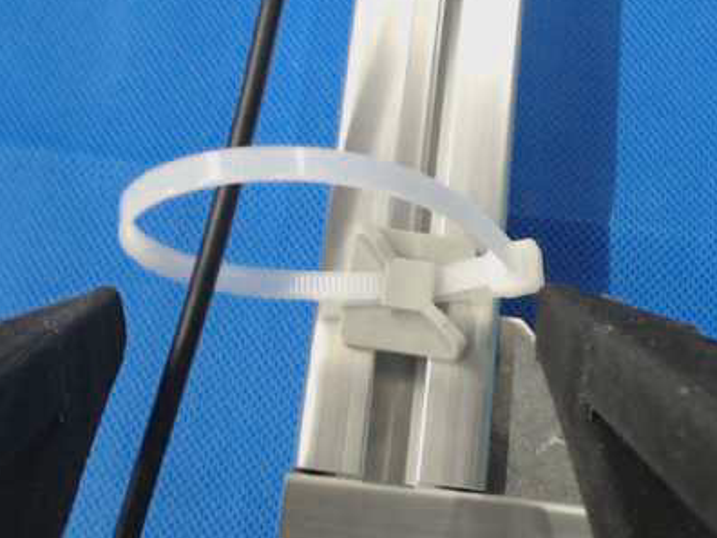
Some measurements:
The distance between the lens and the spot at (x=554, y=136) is 8.9 inches.
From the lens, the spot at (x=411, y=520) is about 6.9 inches away.
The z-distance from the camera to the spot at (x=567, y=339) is 5.7 inches.
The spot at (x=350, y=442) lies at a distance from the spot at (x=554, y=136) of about 3.1 inches.
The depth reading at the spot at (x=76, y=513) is 7.9 inches.
